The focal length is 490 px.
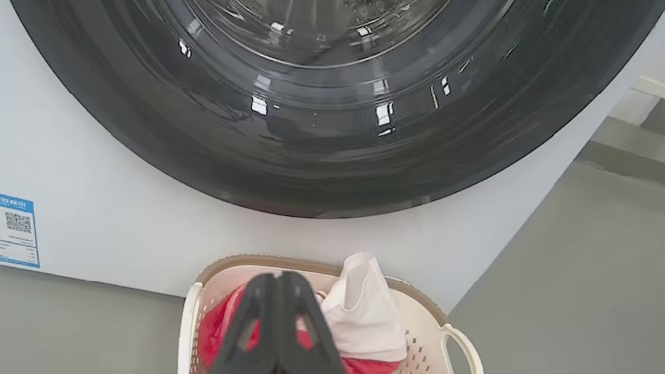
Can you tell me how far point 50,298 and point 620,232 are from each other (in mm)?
1287

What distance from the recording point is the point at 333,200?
0.48 metres

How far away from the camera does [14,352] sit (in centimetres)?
50.7

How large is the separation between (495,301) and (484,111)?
54.7 centimetres

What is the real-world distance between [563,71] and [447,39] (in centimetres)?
9.8

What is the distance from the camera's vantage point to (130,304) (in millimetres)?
612

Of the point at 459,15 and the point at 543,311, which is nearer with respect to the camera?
the point at 459,15

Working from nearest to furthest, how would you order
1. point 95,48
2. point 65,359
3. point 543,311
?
point 95,48, point 65,359, point 543,311

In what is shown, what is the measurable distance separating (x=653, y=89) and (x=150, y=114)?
5.344ft

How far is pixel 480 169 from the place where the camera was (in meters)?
0.47

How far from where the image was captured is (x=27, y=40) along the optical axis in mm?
407

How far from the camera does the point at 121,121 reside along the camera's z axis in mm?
419

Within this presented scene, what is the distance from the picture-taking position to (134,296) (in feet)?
2.04

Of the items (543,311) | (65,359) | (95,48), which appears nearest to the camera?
(95,48)

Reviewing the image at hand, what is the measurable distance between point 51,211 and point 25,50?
0.619 ft

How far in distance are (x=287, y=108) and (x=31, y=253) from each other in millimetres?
378

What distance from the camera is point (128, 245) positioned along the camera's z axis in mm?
555

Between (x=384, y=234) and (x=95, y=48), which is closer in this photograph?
(x=95, y=48)

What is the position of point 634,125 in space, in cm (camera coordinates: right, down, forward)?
(101.8, -20.2, 175.5)

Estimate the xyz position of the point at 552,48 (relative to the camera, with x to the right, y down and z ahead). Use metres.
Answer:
(0.173, -0.109, 0.413)

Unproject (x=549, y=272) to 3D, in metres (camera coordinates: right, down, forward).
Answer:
(0.442, 0.177, 1.022)

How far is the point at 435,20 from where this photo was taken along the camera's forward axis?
445 mm

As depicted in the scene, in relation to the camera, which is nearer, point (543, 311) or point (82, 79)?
point (82, 79)
